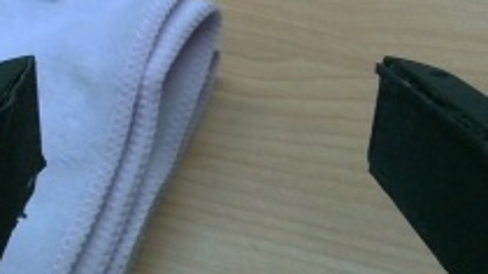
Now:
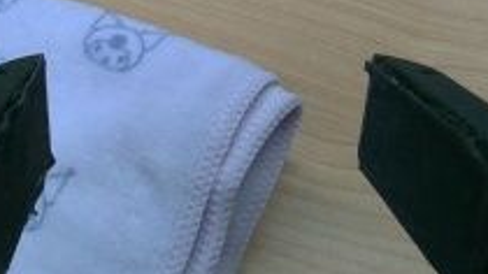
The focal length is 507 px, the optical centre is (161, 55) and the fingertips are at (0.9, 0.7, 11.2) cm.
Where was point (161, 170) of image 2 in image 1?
[92, 74]
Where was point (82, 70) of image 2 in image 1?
[17, 3]
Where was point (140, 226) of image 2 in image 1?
[77, 127]
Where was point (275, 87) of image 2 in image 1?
out of view
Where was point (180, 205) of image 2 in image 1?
[111, 102]
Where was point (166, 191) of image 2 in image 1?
[98, 92]
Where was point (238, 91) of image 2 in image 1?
[159, 0]
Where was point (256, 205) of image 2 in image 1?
[186, 106]
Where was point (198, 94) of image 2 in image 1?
[124, 8]
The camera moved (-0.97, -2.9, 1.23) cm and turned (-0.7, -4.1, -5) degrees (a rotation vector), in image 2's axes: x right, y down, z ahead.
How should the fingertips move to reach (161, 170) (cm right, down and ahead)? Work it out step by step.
Same point in image 1: (92, 74)
Lens distortion: small
Corrected for the turn = (92, 74) rotated by (0.7, 4.1, 5) degrees = (128, 63)
Shift in y = 63 - 170 = -107 px
Pixels from centre = 63 - 55 = 8 px
Depth = (focal length * move down - pixels from centre * move ahead) / shift = (507 * (-2.9) - 8 * 1.23) / (-107) = (-1470.3 - 9.84) / (-107) = -1480.14 / (-107) = 13.8 cm
Right of the camera = (x - centre x) * depth / focal length = (161 - 161) * 13.8 / 507 = 0.0 cm
Down from the camera = (y - centre y) * depth / focal length = (170 - 55) * 13.8 / 507 = 3.1 cm
Offset = (right, down, depth) - fingertips = (0.0, 3.1, 13.8) - (0.9, 0.7, 11.2) = (-0.9, 2.4, 2.6) cm
Between the fingers? no
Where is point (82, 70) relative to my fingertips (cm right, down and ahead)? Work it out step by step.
Same point in image 1: (17, 3)
Lens distortion: small
Corrected for the turn = (17, 3) rotated by (0.7, 4.1, 5) degrees = (60, -13)
Shift in y = -13 - 70 = -83 px
Pixels from centre = -13 - 55 = -68 px
Depth = (focal length * move down - pixels from centre * move ahead) / shift = (507 * (-2.9) - (-68) * 1.23) / (-83) = (-1470.3 - (-83.64)) / (-83) = -1386.66 / (-83) = 16.7 cm
Right of the camera = (x - centre x) * depth / focal length = (82 - 161) * 16.7 / 507 = -2.6 cm
Down from the camera = (y - centre y) * depth / focal length = (70 - 55) * 16.7 / 507 = 0.5 cm
Offset = (right, down, depth) - fingertips = (-2.6, 0.5, 16.7) - (0.9, 0.7, 11.2) = (-3.5, -0.2, 5.5) cm
Between the fingers? no
